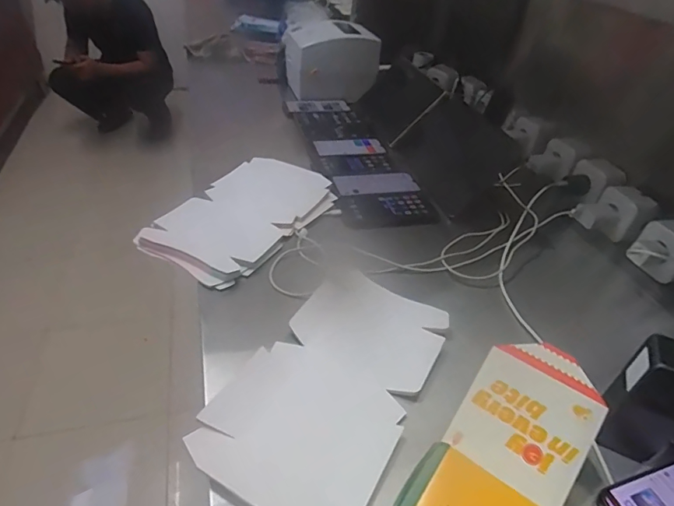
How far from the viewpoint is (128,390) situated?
1382mm

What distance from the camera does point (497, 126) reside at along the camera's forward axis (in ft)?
3.612

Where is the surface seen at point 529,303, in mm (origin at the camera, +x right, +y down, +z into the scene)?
(376, 99, 868)

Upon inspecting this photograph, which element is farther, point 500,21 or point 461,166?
point 500,21

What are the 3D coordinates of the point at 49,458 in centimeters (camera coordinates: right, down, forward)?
(-77.2, 55.3, 119.6)

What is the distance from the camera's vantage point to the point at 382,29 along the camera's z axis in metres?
1.394

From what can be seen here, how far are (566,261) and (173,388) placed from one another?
1.141m

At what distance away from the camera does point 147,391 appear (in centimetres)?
137.1

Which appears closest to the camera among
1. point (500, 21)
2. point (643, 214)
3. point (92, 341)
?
point (643, 214)

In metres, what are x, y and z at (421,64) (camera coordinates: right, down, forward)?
(0.276, -0.616, 1.453)

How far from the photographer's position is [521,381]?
41.5 cm

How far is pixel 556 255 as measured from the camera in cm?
87.6

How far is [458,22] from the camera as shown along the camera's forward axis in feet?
4.510

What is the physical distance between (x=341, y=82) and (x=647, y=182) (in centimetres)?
74.3

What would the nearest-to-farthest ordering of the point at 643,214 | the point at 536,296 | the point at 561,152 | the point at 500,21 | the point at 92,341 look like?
the point at 643,214, the point at 536,296, the point at 561,152, the point at 500,21, the point at 92,341

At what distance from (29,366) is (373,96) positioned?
137.8 cm

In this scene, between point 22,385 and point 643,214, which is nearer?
point 643,214

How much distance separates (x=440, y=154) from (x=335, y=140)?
334mm

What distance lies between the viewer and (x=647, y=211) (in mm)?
752

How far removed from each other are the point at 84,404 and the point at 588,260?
1.407 m

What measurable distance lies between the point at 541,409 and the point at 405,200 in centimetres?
48.5

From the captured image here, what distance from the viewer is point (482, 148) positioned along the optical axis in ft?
3.662

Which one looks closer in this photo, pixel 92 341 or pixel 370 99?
pixel 370 99
